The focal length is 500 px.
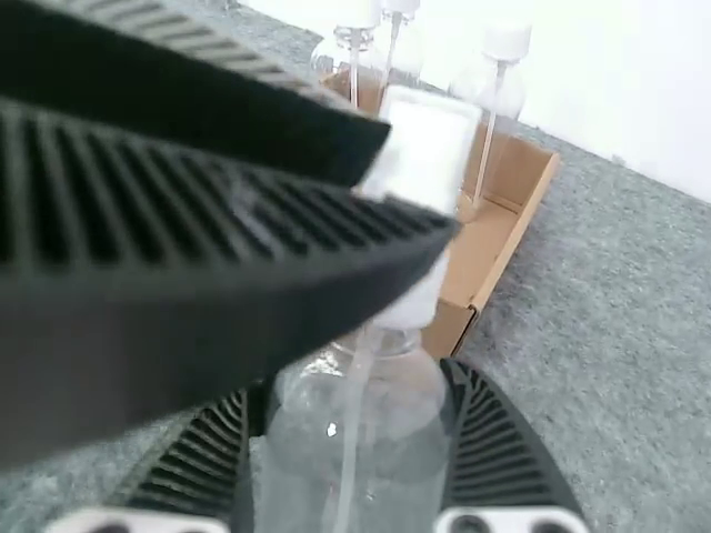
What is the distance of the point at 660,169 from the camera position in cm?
47.4

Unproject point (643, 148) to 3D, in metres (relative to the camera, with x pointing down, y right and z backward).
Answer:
(-0.112, 0.261, -0.472)

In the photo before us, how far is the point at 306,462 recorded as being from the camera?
102mm

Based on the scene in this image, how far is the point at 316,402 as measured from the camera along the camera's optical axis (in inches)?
3.93

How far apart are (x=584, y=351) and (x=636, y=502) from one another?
73 millimetres

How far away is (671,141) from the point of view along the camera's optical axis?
458 mm

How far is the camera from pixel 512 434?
0.09 meters

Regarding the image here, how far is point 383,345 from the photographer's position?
0.10 m

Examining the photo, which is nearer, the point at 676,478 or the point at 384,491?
the point at 384,491

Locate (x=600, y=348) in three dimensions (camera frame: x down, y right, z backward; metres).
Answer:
(0.041, 0.120, -0.257)

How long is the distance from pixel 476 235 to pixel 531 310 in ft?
0.32

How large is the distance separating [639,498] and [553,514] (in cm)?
16.5

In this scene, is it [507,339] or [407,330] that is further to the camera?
[507,339]

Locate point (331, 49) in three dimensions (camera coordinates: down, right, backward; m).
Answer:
(-0.121, -0.019, -0.278)

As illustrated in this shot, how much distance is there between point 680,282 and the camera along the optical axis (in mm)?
311

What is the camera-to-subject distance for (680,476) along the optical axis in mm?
218

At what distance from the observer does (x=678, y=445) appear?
0.747ft

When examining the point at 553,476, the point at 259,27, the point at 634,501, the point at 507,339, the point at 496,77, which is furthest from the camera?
the point at 259,27

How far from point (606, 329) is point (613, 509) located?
97 millimetres

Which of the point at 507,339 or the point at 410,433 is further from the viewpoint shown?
the point at 507,339

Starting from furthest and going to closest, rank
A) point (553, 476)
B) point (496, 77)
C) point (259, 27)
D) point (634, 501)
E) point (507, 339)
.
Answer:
point (259, 27), point (496, 77), point (507, 339), point (634, 501), point (553, 476)

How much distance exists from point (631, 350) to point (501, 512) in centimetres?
21.7

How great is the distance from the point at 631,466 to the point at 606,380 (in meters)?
0.04
